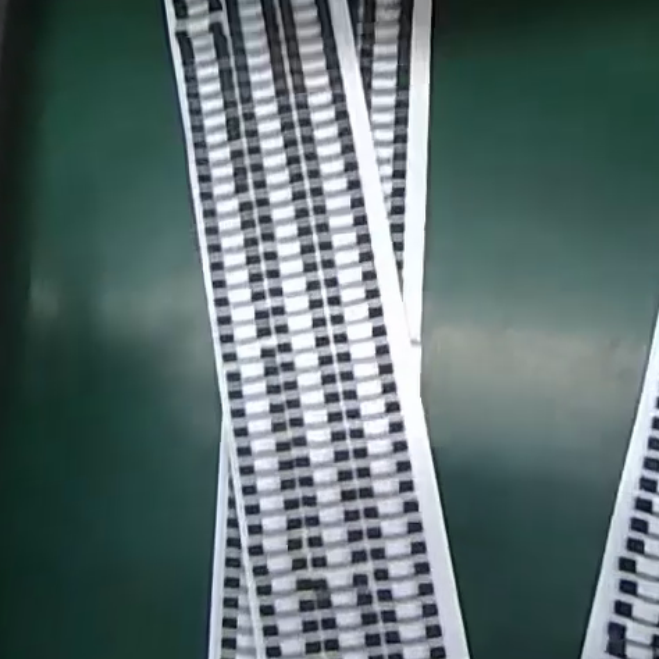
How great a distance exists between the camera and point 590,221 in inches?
11.10

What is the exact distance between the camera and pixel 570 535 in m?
0.270

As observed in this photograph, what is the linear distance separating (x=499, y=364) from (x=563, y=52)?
0.122 m

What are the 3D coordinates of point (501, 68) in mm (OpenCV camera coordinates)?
(65, -99, 293)

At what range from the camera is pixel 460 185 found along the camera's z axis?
11.34 inches

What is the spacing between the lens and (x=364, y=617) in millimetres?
272

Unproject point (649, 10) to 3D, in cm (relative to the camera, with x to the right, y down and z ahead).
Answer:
(12.0, -12.0, 28.8)

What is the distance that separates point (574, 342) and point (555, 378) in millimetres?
15

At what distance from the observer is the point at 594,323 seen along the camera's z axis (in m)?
0.277

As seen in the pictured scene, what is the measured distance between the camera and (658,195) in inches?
10.98

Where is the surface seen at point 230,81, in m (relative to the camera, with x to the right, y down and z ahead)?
(-0.039, -0.097, 0.297)

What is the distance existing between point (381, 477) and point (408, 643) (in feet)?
0.183

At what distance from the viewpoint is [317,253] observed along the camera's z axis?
28.6 cm

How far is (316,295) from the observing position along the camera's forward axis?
28.4 cm

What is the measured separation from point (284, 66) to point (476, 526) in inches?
7.28

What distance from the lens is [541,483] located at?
273 millimetres

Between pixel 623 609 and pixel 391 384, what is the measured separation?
0.107 m

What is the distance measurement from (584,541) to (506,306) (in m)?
0.084
